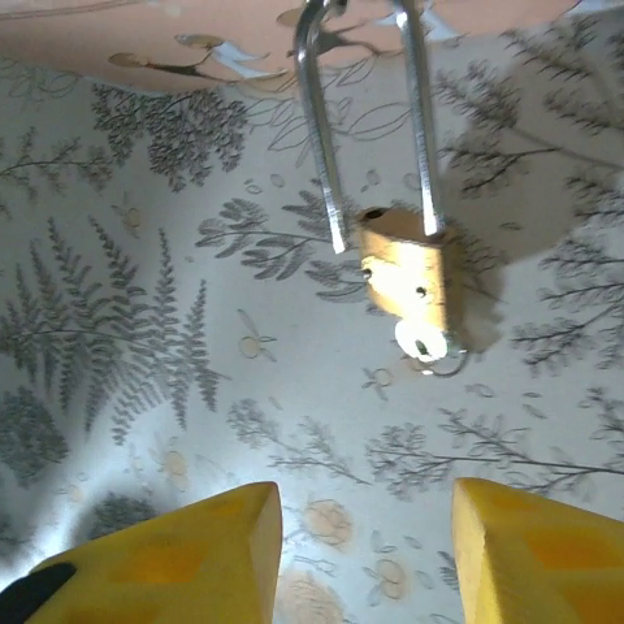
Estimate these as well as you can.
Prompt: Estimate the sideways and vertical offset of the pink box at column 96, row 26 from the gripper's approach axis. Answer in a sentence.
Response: The gripper should go 6.3 cm to the left and 8.3 cm up.

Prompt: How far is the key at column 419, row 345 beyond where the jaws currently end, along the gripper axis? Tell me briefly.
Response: Still 5.5 cm.

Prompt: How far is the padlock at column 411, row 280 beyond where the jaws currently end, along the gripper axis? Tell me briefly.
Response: Still 4.8 cm.

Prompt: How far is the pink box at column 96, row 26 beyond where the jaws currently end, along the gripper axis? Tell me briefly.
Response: Still 6.7 cm.

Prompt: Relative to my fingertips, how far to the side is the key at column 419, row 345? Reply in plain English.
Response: Roughly 1.6 cm to the right for the key at column 419, row 345.

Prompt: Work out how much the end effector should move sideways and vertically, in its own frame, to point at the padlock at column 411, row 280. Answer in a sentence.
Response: Move the gripper 1.2 cm to the right and 2.5 cm up.

